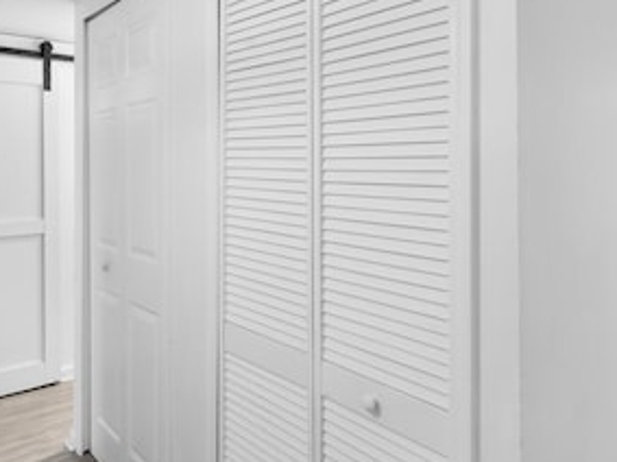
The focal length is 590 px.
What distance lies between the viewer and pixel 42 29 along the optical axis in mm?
3694

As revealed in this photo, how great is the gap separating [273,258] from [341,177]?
1.29 feet

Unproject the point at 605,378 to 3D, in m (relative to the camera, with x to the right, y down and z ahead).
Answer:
(0.68, 0.33, 1.32)

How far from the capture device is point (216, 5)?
1.94 meters

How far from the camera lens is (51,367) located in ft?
13.7

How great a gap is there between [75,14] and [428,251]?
270 centimetres

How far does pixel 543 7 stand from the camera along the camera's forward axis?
3.49ft

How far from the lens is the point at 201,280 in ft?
6.98

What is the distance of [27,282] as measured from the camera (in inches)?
160

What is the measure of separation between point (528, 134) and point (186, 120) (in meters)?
1.40

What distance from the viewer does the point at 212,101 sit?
6.51 ft

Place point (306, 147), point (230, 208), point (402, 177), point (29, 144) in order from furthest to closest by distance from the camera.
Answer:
point (29, 144), point (230, 208), point (306, 147), point (402, 177)

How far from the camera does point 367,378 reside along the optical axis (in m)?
1.45

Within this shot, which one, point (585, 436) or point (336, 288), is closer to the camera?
point (585, 436)

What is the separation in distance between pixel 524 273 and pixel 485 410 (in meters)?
0.28

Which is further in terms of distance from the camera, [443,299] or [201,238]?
[201,238]

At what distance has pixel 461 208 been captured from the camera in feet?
3.73

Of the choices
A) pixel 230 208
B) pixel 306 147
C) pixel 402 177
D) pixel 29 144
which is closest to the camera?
pixel 402 177

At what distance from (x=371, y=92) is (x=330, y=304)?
22.0 inches

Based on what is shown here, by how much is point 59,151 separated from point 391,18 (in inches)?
131

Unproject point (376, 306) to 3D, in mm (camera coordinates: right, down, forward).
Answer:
(167, 173, 1415)

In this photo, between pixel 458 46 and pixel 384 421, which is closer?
pixel 458 46

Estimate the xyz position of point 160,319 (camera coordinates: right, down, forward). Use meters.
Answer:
(-0.58, 0.34, 2.50)
